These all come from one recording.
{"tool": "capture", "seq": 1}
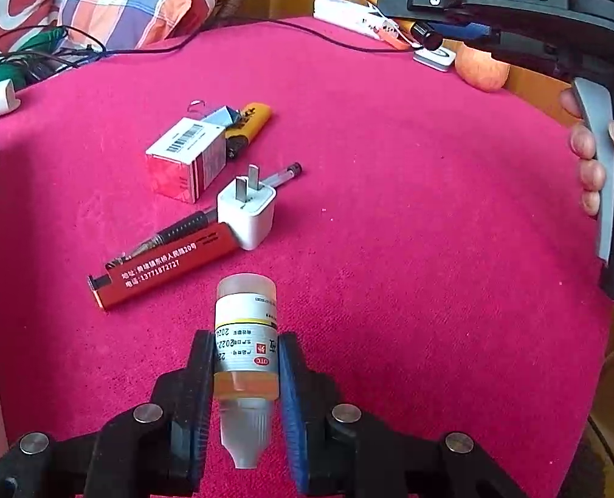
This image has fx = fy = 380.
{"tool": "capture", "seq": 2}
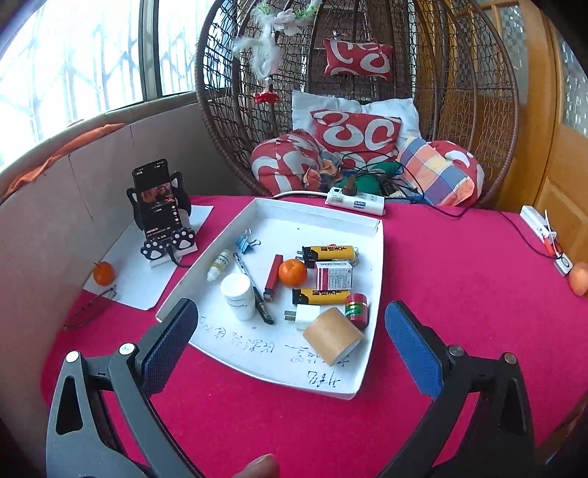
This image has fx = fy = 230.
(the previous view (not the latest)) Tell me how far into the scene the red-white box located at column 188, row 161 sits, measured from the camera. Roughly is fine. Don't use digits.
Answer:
Eight inches
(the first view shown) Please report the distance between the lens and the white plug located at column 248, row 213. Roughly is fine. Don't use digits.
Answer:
Eight inches
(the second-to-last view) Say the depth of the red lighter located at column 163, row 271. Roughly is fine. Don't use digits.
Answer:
Seven inches
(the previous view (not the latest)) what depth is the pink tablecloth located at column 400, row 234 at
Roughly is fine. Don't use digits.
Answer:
Ten inches
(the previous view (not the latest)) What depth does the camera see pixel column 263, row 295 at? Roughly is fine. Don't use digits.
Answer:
Five inches
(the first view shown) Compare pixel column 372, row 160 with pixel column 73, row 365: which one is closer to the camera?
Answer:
Pixel column 73, row 365
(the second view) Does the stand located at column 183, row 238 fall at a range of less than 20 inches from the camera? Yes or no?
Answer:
Yes
